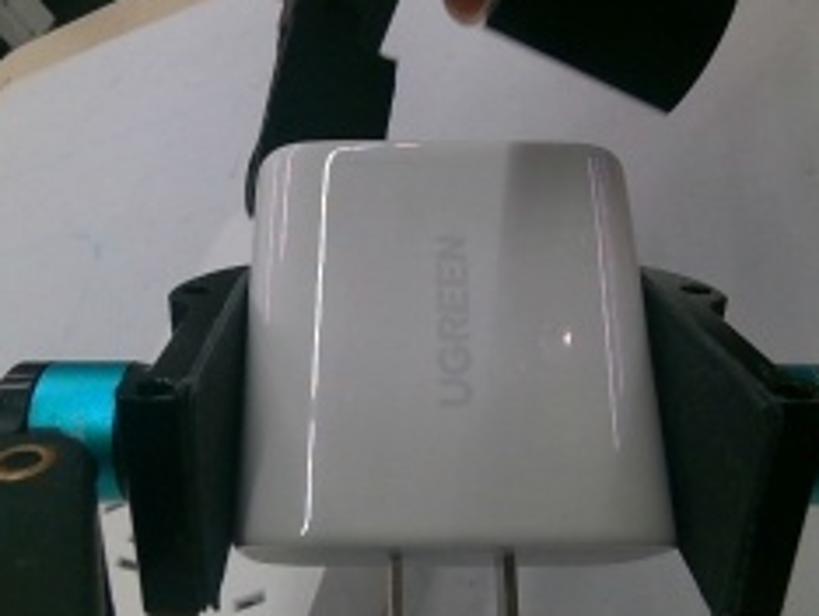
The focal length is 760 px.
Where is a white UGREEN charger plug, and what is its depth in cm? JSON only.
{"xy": [449, 432], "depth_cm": 7.7}
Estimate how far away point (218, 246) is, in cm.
30.5
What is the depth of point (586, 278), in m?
0.08
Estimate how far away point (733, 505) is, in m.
0.07
